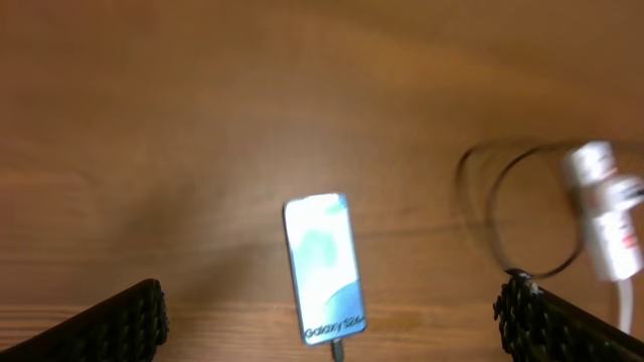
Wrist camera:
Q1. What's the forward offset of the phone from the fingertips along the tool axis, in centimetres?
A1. 20.6cm from the fingertips.

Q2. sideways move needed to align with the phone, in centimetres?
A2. Something like 0.6cm to the right.

